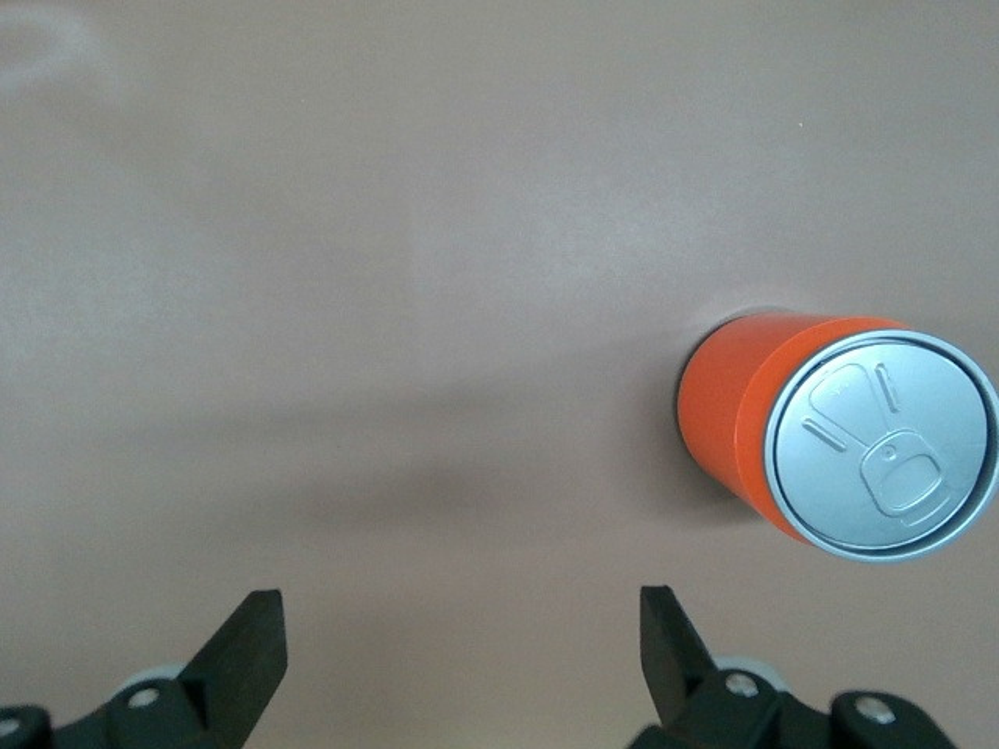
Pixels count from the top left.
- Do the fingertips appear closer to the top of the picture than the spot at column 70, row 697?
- Yes
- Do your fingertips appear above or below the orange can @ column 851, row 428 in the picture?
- Below
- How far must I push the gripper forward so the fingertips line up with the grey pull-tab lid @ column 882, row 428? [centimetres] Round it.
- About 25cm
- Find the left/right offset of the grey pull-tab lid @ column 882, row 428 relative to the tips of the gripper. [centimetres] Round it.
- Right: 28cm
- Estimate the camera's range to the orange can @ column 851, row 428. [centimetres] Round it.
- About 42cm
